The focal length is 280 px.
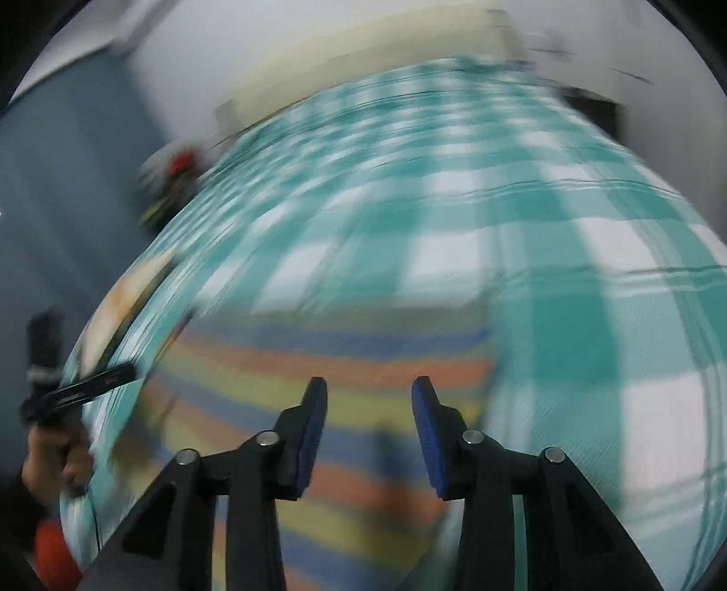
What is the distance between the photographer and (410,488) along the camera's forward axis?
0.418 feet

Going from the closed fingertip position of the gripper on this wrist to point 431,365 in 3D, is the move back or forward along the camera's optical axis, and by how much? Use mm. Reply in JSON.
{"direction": "forward", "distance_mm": 40}

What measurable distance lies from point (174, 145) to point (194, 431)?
233.1cm

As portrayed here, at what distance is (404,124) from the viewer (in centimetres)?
69.2

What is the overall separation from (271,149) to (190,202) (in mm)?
557

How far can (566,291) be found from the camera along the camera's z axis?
0.540 feet

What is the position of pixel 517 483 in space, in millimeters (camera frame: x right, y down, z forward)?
(42, 48, 60)

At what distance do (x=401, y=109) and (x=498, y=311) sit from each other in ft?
3.21

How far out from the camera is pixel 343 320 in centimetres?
22.4

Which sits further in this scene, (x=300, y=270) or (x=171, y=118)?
(x=171, y=118)

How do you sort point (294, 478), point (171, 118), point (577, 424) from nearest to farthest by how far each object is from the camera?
point (294, 478)
point (577, 424)
point (171, 118)

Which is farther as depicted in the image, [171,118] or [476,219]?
[171,118]

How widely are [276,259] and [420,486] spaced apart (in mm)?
310

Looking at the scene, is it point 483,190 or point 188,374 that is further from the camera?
point 483,190

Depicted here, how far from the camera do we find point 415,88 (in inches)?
31.31

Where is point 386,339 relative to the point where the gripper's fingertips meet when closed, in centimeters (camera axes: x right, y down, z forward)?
(1.2, -1.9, 6.6)

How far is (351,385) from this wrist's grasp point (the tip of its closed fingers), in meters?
0.06

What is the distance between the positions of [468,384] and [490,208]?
0.21 metres

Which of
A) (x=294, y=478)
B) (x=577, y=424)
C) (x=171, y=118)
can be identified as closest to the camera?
(x=294, y=478)

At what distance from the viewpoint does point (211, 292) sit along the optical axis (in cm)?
36.2

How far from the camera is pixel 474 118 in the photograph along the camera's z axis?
0.56 m

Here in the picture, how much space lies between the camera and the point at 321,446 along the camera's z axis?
161 millimetres

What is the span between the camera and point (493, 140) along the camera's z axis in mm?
420

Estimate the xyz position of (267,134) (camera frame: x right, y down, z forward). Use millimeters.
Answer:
(-468, -839, 1052)

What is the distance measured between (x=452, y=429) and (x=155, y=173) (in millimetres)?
2329

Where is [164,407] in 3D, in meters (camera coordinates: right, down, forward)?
(-0.228, 0.104, 0.241)

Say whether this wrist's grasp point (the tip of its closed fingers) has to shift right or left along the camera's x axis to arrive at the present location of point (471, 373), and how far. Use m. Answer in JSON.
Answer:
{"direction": "right", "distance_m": 0.060}
